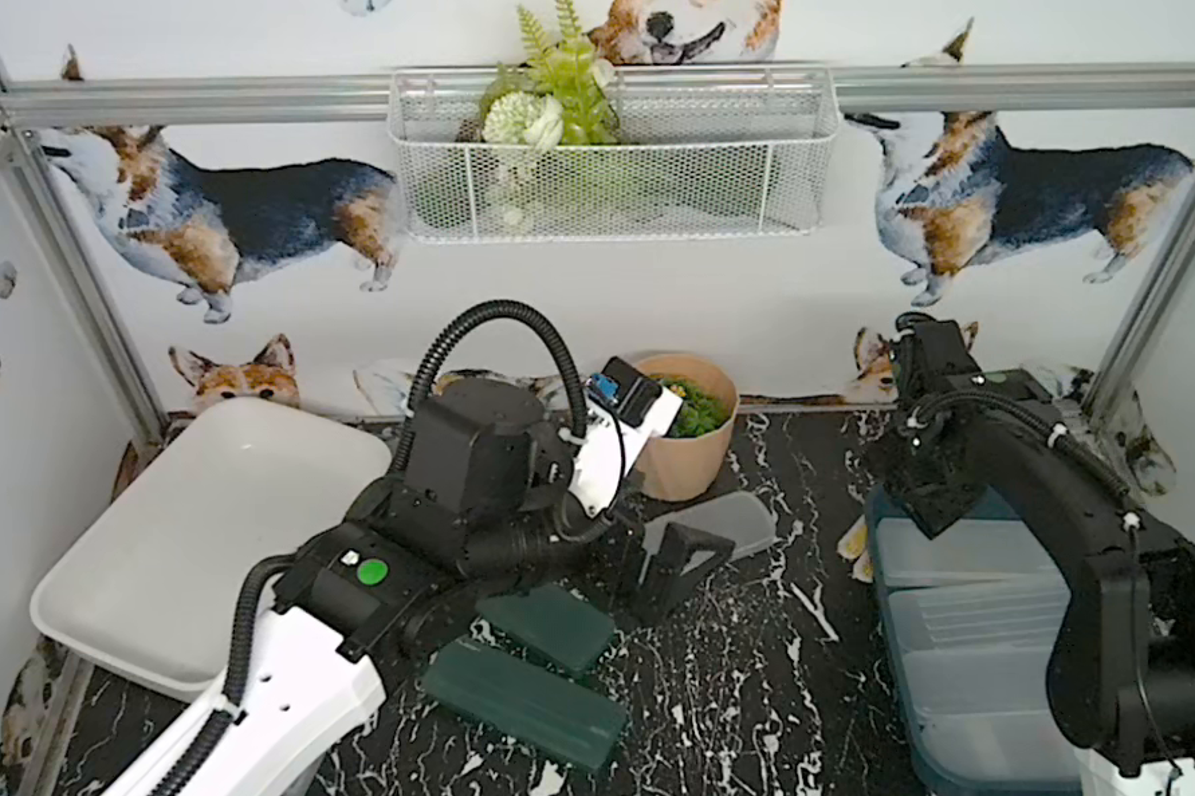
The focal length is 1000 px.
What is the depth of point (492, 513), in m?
0.552
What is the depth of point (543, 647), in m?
1.020
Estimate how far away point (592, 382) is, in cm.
58.1
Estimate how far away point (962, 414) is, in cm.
75.8
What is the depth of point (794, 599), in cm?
106.7
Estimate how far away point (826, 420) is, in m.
1.253
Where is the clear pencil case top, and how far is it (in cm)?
(742, 520), 113.6 cm
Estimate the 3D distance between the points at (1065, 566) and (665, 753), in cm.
43.7
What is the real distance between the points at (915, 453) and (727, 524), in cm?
31.1
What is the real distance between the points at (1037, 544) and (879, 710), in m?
0.339
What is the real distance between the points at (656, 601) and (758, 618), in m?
0.463
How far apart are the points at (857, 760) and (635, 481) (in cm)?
41.3
